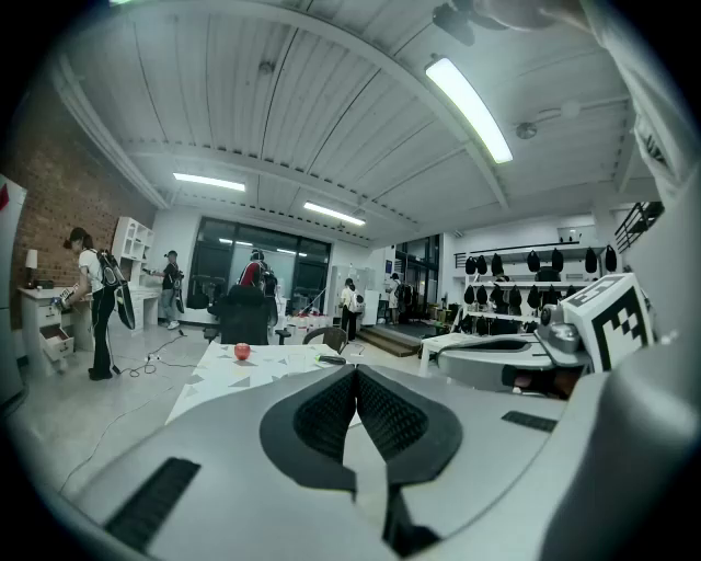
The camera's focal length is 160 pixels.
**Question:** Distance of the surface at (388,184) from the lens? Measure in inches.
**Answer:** about 94.0 inches

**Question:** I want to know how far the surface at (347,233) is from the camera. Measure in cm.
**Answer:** about 464.1 centimetres

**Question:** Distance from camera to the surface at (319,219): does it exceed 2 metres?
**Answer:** yes

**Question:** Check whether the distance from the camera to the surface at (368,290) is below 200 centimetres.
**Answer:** no

